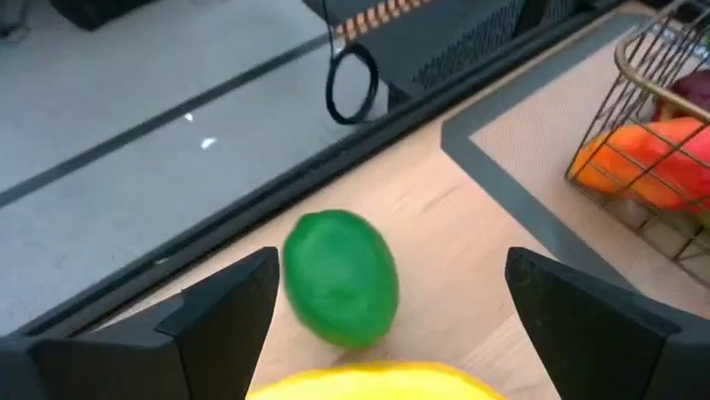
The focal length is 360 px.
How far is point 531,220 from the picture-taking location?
10.62 inches

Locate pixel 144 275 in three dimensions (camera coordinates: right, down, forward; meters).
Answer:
(-0.144, 0.048, 0.241)

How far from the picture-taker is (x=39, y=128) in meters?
1.459

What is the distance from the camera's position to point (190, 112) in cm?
147.3

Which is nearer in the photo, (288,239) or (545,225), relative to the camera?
(288,239)

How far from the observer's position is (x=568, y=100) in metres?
0.325

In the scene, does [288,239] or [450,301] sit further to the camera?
[450,301]

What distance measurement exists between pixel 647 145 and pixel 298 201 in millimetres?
238

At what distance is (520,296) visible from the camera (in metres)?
0.098

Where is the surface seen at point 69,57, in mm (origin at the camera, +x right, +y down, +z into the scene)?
(-1356, -687, 1669)

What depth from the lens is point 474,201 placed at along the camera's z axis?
0.916ft

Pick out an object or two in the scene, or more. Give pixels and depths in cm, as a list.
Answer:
- green lime (342, 278): 19.3 cm
- banana (377, 383): 18.9 cm

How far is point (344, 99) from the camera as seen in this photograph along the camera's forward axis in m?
1.435

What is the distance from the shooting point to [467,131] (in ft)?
1.022

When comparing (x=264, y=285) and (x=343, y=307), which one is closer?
(x=264, y=285)

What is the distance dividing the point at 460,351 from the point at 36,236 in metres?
1.536

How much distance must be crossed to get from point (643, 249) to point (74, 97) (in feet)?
6.525

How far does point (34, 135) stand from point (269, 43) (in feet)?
3.403
